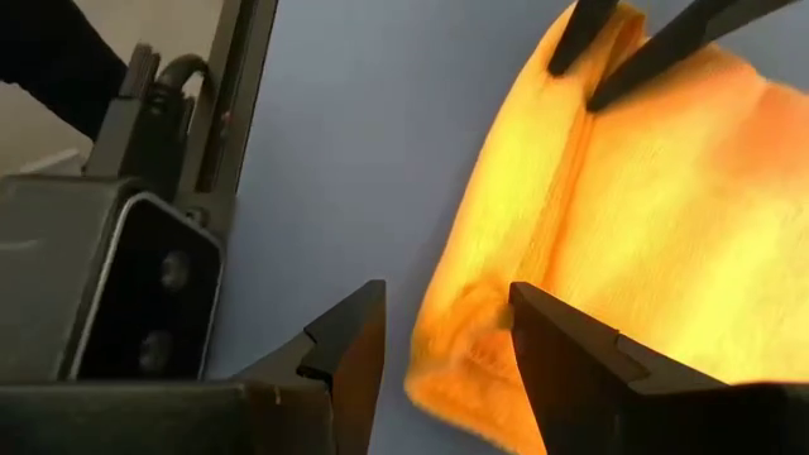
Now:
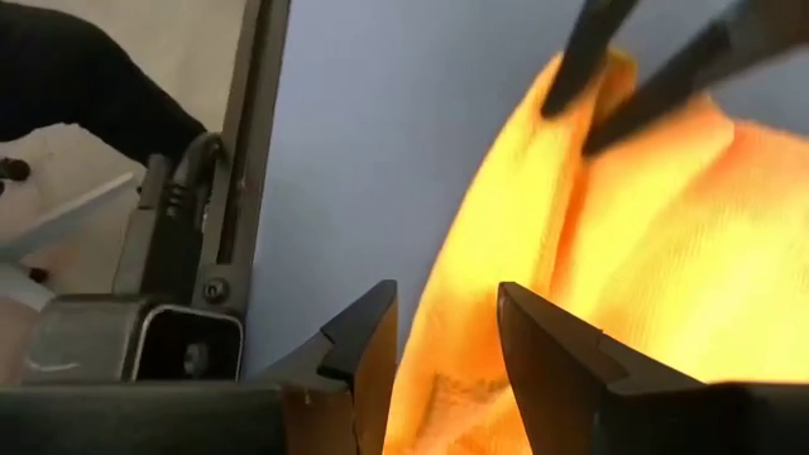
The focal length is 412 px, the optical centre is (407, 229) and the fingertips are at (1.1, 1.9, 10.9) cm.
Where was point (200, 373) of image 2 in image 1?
[179, 289]
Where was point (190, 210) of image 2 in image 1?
[176, 116]
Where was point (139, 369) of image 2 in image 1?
[112, 266]
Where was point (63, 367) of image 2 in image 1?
[21, 245]
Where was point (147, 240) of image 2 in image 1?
[129, 128]
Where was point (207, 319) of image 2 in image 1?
[189, 229]
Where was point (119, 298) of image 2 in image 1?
[94, 179]
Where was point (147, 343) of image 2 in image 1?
[124, 233]
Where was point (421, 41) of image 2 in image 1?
out of view
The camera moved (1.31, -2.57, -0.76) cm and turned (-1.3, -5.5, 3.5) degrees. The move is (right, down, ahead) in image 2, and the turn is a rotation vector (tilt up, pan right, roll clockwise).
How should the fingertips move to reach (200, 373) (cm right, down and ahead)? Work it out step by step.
Match in image 1: (179, 289)
Lens distortion: small
With the camera's turn undone = (179, 289) rotated by (1.3, 5.5, -3.5) degrees = (232, 289)
Parallax in y = 289 - 373 = -84 px
Pixels from centre = 289 - 229 = 60 px
Depth = (focal length * move down - pixels from centre * move ahead) / parallax = (412 * (-2.57) - 60 * (-0.76)) / (-84) = (-1058.84 - (-45.6)) / (-84) = -1013.24 / (-84) = 12.1 cm
Right of the camera = (x - centre x) * depth / focal length = (200 - 407) * 12.1 / 412 = -6.1 cm
Down from the camera = (y - centre y) * depth / focal length = (373 - 229) * 12.1 / 412 = 4.2 cm
From the fingertips = (right, down, depth) - fingertips = (-6.1, 4.2, 12.1) - (1.1, 1.9, 10.9) = (-7.2, 2.3, 1.2) cm
Between the fingers? no
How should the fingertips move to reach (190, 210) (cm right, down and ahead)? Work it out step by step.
Match in image 1: (176, 116)
Lens distortion: small
With the camera's turn undone = (176, 116) rotated by (1.3, 5.5, -3.5) degrees = (218, 124)
Parallax in y = 124 - 210 = -86 px
Pixels from centre = 124 - 229 = -105 px
Depth = (focal length * move down - pixels from centre * move ahead) / parallax = (412 * (-2.57) - (-105) * (-0.76)) / (-86) = (-1058.84 - 79.8) / (-86) = -1138.64 / (-86) = 13.2 cm
Right of the camera = (x - centre x) * depth / focal length = (190 - 407) * 13.2 / 412 = -7.0 cm
Down from the camera = (y - centre y) * depth / focal length = (210 - 229) * 13.2 / 412 = -0.6 cm
From the fingertips = (right, down, depth) - fingertips = (-7.0, -0.6, 13.2) - (1.1, 1.9, 10.9) = (-8.1, -2.5, 2.3) cm
Between the fingers? no
